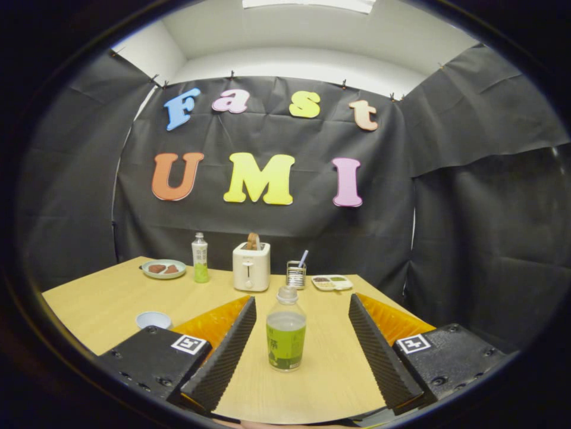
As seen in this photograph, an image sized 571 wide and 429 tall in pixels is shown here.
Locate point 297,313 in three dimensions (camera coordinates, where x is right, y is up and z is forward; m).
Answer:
(0.013, -0.155, 0.229)

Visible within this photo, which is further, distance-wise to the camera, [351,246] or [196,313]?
[351,246]

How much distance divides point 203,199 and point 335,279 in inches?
30.02

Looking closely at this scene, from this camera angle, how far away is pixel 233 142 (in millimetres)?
952

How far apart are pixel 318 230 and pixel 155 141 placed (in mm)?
1173

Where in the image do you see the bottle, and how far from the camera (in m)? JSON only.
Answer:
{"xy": [285, 330], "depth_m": 0.213}

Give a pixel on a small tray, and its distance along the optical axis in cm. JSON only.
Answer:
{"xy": [332, 282], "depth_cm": 69.3}

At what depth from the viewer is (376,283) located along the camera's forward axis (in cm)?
92.0

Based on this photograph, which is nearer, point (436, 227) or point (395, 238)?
point (436, 227)

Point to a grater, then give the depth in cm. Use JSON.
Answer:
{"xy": [295, 274], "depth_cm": 69.7}

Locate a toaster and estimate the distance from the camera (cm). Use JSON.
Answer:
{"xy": [251, 266], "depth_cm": 61.8}

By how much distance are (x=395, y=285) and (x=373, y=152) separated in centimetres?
90.5

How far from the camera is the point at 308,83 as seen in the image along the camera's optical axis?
1002 millimetres

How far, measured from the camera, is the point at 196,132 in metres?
0.94

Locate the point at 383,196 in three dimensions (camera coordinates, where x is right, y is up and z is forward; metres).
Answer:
(0.543, 0.115, 0.962)

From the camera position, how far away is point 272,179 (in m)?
0.96

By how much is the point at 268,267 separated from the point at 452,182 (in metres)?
0.95

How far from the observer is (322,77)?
1005mm

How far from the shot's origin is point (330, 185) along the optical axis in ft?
3.14

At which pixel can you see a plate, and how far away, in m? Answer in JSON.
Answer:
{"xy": [164, 269], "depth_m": 0.668}

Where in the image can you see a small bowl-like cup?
[153, 320]

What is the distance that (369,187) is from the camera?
0.97 metres

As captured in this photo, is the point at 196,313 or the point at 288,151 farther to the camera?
the point at 288,151
